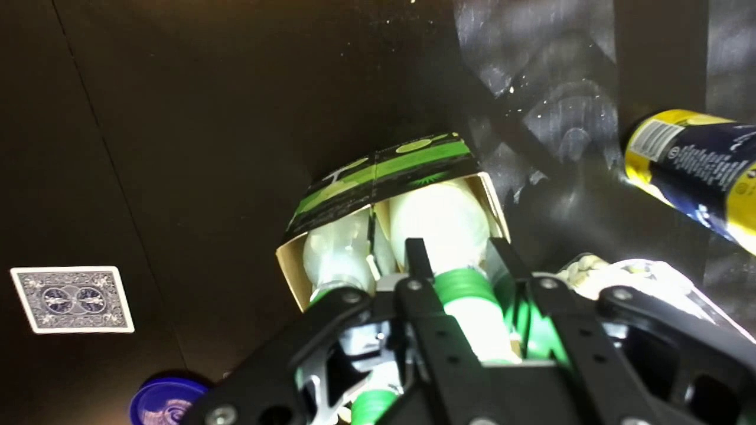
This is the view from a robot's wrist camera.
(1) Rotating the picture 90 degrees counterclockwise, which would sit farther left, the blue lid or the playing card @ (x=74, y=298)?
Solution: the playing card
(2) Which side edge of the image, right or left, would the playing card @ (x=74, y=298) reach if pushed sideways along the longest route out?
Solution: right
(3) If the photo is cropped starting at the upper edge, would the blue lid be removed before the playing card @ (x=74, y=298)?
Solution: no
